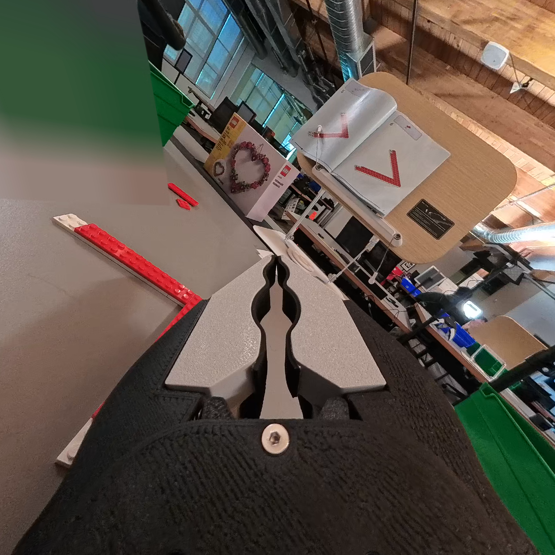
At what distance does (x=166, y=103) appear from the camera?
41.2 centimetres

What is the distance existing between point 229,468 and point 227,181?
1.810 feet

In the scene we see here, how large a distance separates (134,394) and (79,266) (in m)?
0.142

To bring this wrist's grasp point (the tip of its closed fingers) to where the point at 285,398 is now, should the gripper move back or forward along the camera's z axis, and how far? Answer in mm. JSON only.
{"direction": "forward", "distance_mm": 43}

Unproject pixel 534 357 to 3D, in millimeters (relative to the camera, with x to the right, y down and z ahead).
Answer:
(488, 152, 443)

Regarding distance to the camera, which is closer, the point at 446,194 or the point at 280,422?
the point at 280,422

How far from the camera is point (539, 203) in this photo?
409.6cm

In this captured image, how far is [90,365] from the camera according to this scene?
123 millimetres

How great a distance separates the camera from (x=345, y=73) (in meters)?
3.993

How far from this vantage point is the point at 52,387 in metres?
0.107

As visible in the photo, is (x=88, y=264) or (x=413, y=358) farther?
(x=88, y=264)

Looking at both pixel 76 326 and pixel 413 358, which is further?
pixel 76 326

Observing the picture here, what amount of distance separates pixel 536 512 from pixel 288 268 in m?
0.246

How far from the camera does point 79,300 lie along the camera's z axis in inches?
5.63

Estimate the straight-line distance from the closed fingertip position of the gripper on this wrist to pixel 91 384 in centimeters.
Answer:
12.1

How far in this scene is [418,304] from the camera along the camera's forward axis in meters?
1.983

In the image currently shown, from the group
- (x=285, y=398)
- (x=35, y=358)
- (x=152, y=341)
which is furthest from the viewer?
(x=285, y=398)

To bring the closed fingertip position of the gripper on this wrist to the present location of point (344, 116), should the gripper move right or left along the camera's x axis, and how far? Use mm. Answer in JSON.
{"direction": "right", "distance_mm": 126}

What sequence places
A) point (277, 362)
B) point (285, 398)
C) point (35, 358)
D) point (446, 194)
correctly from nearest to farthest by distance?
point (35, 358), point (285, 398), point (277, 362), point (446, 194)

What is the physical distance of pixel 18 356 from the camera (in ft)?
0.351

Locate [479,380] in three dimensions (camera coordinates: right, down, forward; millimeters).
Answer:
(1150, 586, 1324)

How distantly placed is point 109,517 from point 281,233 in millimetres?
573

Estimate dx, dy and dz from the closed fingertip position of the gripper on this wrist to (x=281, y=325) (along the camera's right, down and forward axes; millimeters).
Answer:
(5, 71, 124)

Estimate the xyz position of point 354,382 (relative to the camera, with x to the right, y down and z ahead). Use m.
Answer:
(0.021, 0.029, 0.065)

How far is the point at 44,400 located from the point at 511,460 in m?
0.335

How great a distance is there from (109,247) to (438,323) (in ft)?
5.971

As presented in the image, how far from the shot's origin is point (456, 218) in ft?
1.318
